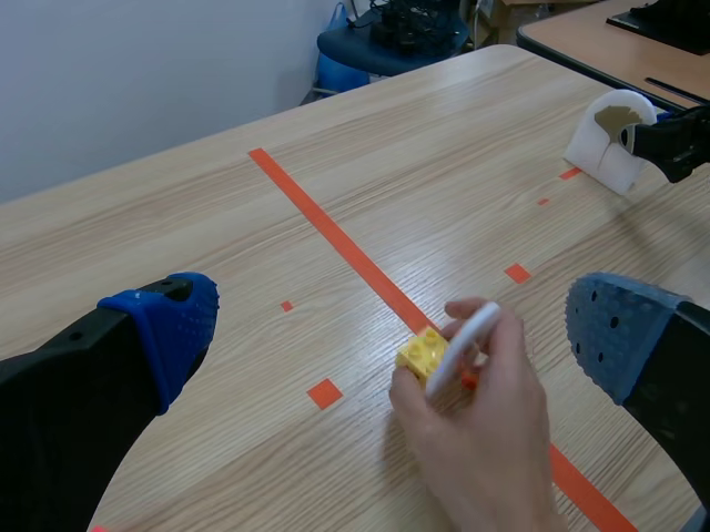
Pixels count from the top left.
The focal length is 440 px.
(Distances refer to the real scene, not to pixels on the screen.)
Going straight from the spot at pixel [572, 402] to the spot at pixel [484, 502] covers 14.7 centimeters.
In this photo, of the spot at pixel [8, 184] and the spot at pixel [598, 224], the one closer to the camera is the spot at pixel [598, 224].
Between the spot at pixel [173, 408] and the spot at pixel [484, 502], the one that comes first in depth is the spot at pixel [484, 502].
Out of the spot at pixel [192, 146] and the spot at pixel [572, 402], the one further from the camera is the spot at pixel [192, 146].
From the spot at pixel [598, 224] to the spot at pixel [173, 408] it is 44.1 centimeters.
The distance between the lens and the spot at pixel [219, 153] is 52.9 centimeters.
